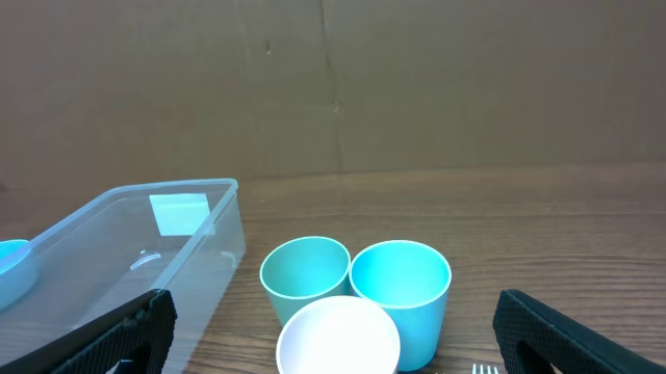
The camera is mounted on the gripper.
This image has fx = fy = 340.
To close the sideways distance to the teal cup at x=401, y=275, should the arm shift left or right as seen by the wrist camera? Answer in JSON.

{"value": "right"}

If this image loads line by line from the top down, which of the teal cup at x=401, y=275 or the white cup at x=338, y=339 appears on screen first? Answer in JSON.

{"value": "the teal cup"}

